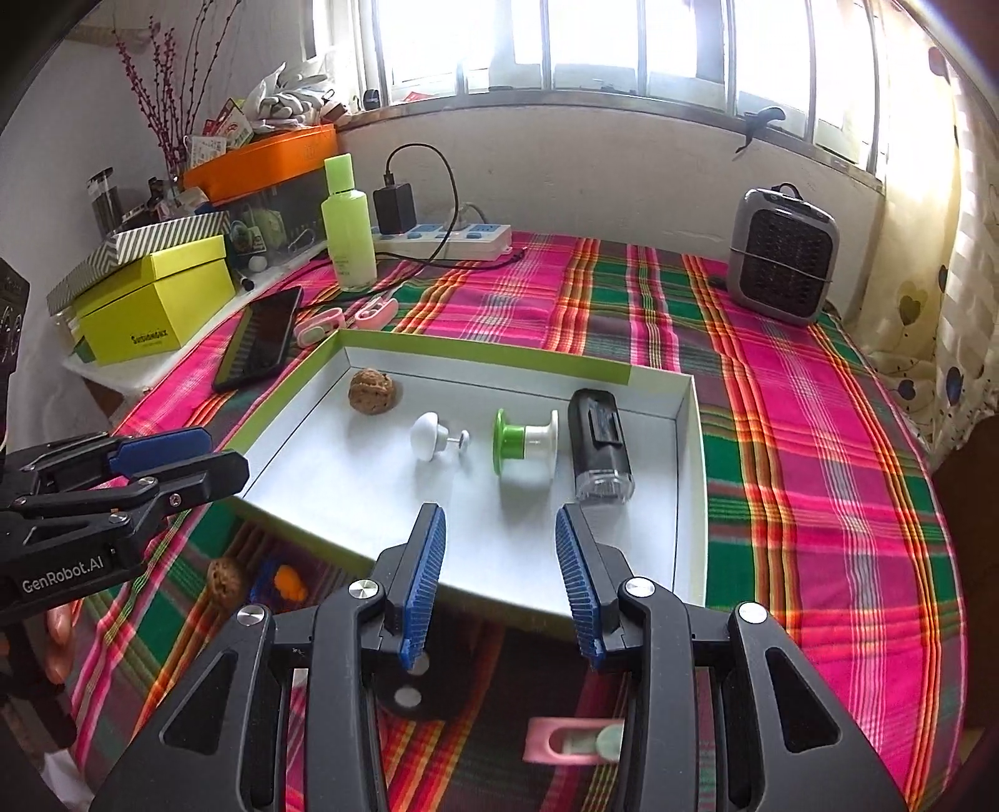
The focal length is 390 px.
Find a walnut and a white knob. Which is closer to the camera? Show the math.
Walnut: at (373, 391), depth ≈ 22.5 cm
White knob: at (431, 435), depth ≈ 19.7 cm
Compare the depths: 19.7 < 22.5
Answer: white knob
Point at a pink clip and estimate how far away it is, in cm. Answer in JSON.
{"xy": [572, 741], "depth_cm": 9.6}
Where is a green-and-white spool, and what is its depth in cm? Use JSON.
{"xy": [523, 441], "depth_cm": 18.9}
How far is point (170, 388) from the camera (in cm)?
29.4
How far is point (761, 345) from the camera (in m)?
0.288
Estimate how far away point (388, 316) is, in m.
0.327
